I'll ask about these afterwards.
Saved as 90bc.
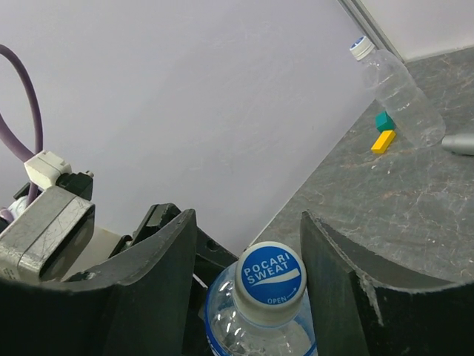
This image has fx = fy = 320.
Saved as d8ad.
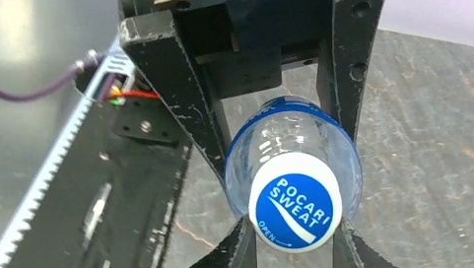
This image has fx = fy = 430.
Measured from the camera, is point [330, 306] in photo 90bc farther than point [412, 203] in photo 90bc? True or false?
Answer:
False
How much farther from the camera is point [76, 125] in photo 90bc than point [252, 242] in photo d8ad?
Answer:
0.589 m
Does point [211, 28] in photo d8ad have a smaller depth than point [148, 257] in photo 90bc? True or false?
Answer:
False
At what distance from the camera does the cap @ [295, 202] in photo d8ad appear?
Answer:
Roughly 0.131 m
